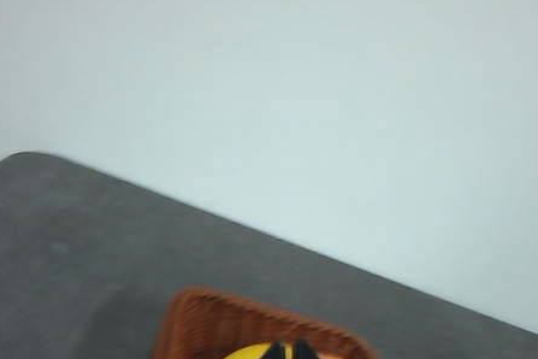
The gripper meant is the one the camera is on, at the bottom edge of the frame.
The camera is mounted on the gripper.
L/R offset to the wicker basket at (210, 324) from the tips?
(A) left 3 in
(B) right 3 in
-> A
Say the depth of the wicker basket at (210, 324).
(A) 36 in
(B) 19 in
-> B
